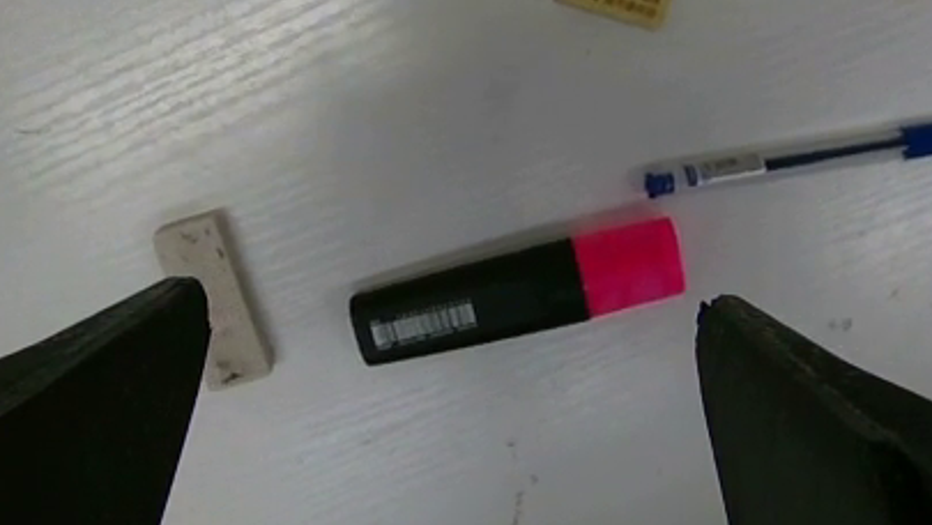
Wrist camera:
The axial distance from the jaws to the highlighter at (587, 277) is 7.9 cm.
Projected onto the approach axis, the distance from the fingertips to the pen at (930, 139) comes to 11.8 cm.
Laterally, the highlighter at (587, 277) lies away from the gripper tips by 3.8 cm right.
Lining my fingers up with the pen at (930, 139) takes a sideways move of 14.8 cm right.
